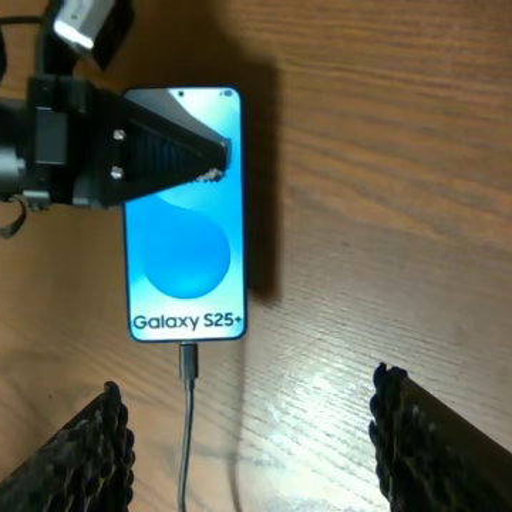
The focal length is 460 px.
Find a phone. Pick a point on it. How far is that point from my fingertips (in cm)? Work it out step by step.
Where the fingertips would meet: pixel (235, 423), depth ≈ 9.5 cm
Phone: pixel (181, 221), depth ≈ 27.9 cm
Forward = object depth - fingertip depth = 27.9 - 9.5 = 18.4 cm
Right of the fingertips ≈ -3.3 cm
Down from the fingertips ≈ -5.5 cm
Distance = sqrt(forward^2 + right^2 + down^2) = sqrt(18.4^2 + (-3.3)^2 + (-5.5)^2) = 19.5 cm
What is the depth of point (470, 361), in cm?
26.6
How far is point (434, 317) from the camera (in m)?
0.273
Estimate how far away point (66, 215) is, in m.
0.404
